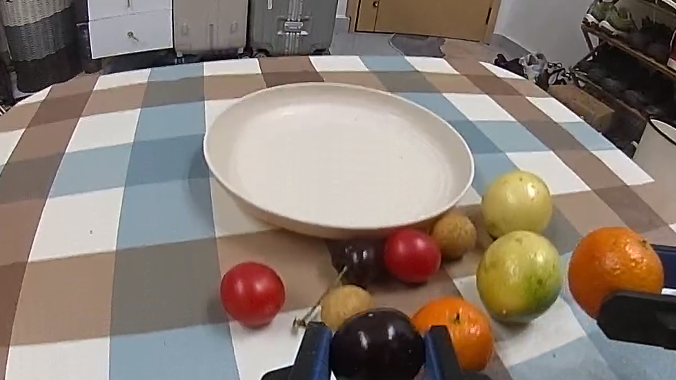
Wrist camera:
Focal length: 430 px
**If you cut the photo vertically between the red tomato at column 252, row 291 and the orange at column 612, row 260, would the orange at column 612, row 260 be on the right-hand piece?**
yes

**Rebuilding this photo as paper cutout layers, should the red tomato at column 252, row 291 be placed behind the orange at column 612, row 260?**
yes

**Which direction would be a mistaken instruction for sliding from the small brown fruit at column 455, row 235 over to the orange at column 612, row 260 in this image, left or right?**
left

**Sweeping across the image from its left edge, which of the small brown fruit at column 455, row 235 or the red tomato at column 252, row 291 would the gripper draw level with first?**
the red tomato

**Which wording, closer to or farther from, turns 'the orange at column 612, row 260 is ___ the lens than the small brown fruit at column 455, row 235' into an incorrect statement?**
farther from

